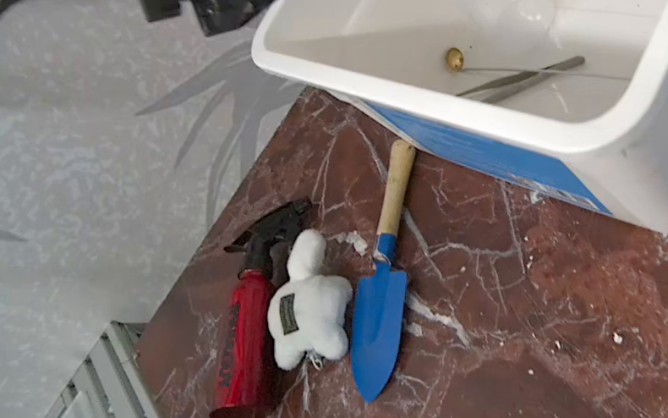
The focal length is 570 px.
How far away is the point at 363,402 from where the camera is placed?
18.81 inches

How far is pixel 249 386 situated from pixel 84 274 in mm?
320

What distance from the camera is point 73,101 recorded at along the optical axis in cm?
68.6

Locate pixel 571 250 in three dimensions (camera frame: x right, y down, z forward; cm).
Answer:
(17.1, 3.0, 39.0)

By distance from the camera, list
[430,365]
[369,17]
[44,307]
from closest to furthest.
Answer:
[430,365], [369,17], [44,307]

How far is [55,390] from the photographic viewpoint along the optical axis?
799 mm

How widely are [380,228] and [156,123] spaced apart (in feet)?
1.116

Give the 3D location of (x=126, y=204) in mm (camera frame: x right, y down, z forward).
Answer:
(-221, -10, 752)

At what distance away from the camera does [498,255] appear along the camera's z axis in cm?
43.5

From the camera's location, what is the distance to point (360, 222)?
560 mm

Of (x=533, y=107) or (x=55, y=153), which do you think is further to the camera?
(x=55, y=153)

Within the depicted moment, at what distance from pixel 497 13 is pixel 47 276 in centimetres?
55.3

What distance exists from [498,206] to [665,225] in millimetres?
148

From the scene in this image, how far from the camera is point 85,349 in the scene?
0.797 metres

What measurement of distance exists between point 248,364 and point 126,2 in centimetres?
38.1

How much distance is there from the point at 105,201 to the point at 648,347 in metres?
0.605

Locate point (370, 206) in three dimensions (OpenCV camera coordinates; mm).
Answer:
(39, -2, 558)

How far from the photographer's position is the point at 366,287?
511mm

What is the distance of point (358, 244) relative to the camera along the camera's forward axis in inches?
21.65

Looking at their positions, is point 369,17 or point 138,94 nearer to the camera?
point 369,17

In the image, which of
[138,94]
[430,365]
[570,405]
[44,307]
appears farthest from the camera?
[44,307]

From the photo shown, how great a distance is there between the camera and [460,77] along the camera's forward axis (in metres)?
0.536

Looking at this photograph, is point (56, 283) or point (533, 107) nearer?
point (533, 107)
